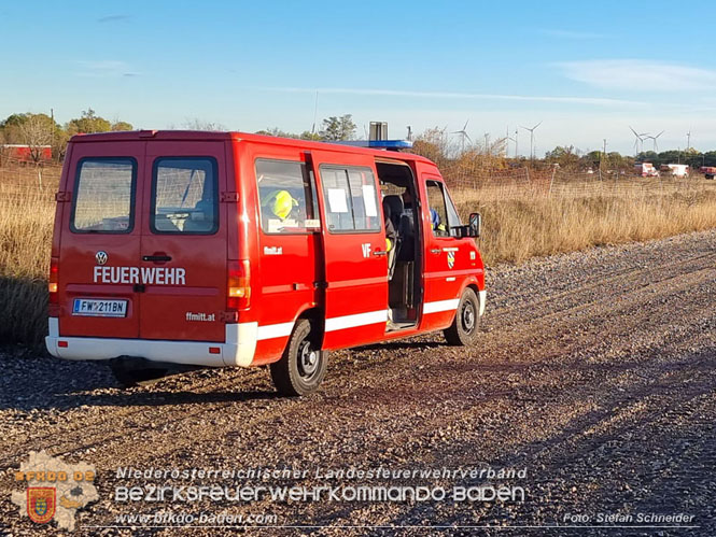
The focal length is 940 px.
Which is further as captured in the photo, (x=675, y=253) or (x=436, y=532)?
(x=675, y=253)

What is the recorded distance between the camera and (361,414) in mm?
7676

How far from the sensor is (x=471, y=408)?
7.90 metres

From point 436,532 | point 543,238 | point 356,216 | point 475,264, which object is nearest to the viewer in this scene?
point 436,532

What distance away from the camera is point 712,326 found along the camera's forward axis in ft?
39.7

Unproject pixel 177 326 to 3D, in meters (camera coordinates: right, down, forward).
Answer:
(-1.45, 0.47, 7.51)

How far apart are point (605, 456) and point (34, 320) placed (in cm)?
678

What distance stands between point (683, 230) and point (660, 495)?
26427mm

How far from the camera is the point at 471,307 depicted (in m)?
11.4

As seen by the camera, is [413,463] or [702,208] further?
[702,208]

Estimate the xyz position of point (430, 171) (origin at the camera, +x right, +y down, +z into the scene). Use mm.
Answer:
(831, -1116, 10781)

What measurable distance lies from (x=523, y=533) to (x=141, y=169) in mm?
4361

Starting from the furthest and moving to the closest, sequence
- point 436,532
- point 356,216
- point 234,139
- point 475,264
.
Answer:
point 475,264, point 356,216, point 234,139, point 436,532

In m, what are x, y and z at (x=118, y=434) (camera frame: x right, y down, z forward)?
(-1.79, 1.24, 7.01)

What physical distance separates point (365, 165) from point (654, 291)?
26.3 ft

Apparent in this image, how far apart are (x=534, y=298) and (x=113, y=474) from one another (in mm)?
9889

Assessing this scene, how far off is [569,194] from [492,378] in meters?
21.1

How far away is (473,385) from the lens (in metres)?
8.88

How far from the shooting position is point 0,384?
351 inches

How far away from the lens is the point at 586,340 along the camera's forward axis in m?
11.2

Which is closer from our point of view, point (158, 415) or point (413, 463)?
point (413, 463)

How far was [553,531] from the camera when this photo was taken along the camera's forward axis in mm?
5043

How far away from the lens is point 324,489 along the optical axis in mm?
5734
